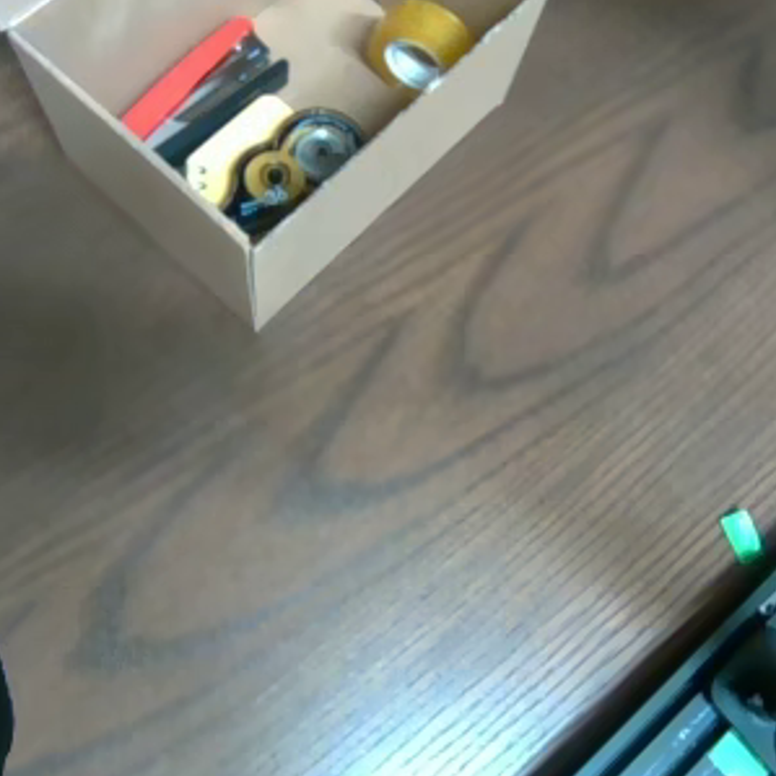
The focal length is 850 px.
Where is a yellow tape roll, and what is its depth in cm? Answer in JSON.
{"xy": [419, 40], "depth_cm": 41.1}
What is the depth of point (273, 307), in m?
0.408
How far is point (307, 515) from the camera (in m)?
0.394
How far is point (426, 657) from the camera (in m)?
0.383
